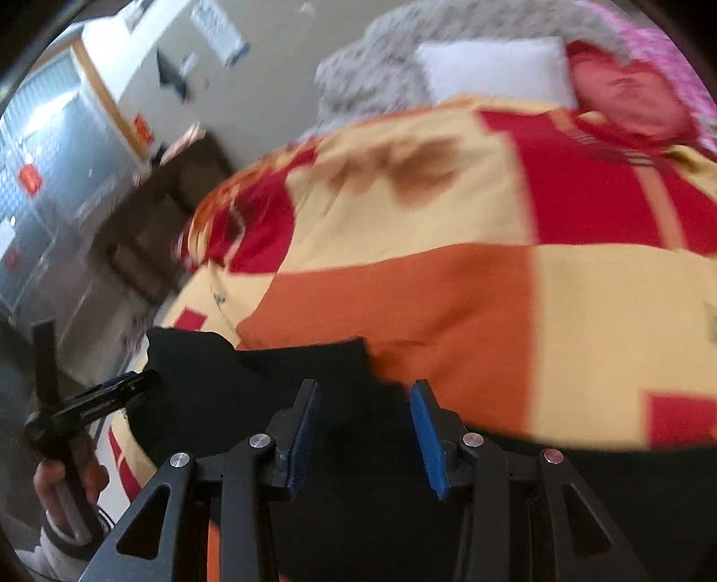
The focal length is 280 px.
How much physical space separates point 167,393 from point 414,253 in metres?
0.253

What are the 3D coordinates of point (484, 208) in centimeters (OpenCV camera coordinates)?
(9.5, -8.4, 18.5)

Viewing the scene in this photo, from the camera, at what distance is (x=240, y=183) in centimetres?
58.6

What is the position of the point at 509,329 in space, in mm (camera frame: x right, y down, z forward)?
(92, 7, 153)

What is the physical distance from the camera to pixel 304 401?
0.099 m

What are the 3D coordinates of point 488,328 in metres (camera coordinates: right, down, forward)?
(0.080, 0.006, 0.160)

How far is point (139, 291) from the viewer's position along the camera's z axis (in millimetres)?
1687

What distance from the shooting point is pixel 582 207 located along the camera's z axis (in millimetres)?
141

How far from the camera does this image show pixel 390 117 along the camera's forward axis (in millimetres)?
357

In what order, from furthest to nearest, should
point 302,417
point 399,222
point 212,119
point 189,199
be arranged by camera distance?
point 189,199, point 212,119, point 399,222, point 302,417

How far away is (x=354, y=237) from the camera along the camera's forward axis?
0.837 feet

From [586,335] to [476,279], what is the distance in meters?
0.085

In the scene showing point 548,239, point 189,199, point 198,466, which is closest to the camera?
point 198,466

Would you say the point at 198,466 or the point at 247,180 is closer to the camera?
the point at 198,466

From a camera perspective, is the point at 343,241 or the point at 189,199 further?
the point at 189,199

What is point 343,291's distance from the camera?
23.2 cm

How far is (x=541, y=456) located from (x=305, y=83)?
1452mm

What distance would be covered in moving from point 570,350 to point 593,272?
5.8cm

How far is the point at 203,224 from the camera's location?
0.538 m

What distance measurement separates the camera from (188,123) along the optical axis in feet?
3.992

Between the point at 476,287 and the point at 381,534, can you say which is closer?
the point at 381,534

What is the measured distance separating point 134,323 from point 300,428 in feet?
8.193

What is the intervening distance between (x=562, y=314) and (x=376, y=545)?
0.166 metres
